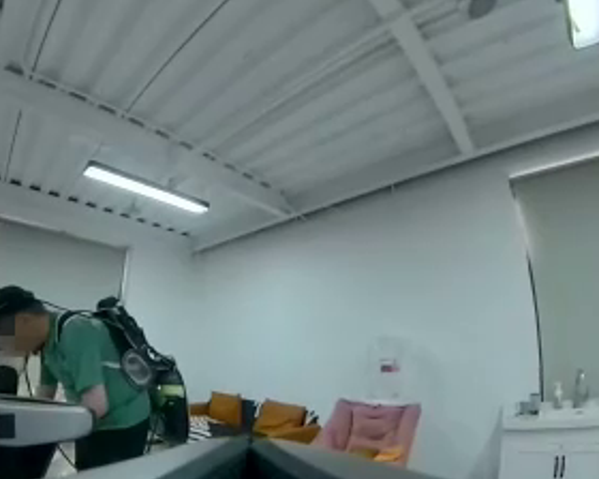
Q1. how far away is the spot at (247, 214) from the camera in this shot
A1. Approximately 426.4 cm.

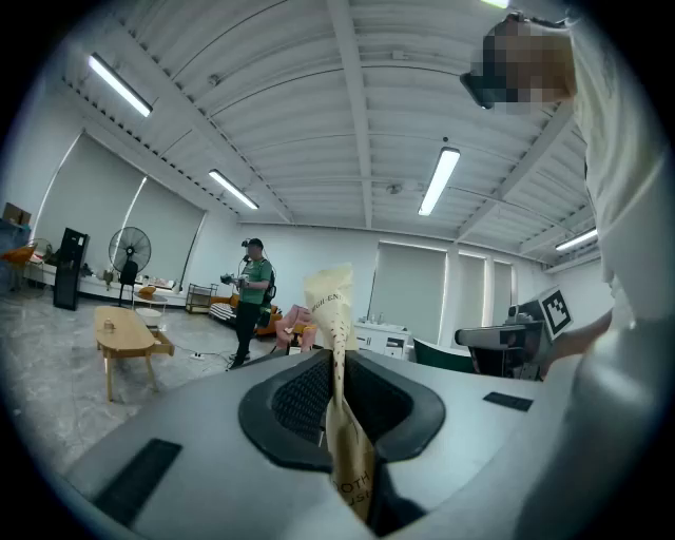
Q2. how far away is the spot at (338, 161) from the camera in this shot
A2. Approximately 204.3 cm.

